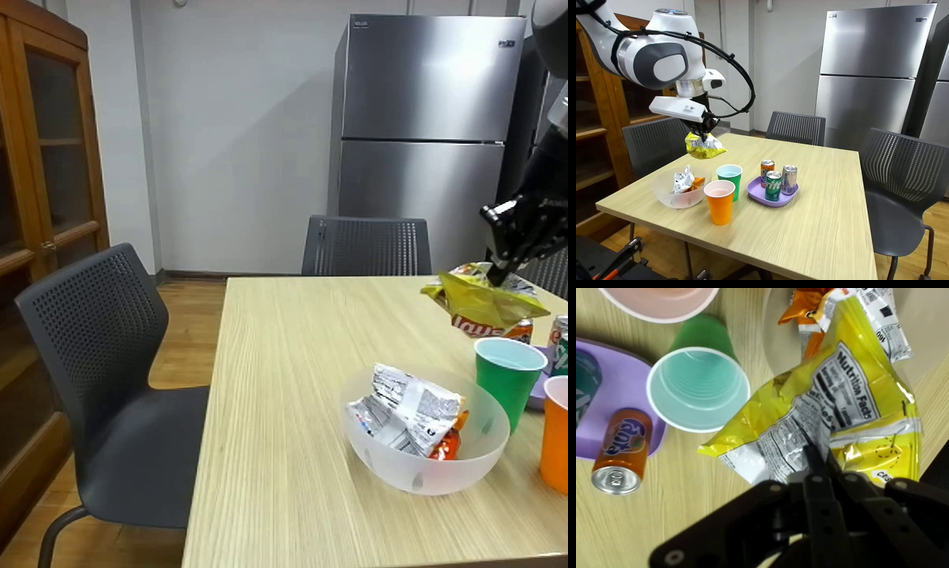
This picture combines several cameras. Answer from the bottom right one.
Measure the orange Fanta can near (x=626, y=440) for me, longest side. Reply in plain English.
About 11.9cm, I think.
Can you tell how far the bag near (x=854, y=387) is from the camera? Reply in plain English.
Approximately 14.9cm.
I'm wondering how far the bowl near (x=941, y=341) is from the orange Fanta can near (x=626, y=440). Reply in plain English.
The distance is about 38.3cm.
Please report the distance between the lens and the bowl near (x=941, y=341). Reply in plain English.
It's about 33.3cm away.
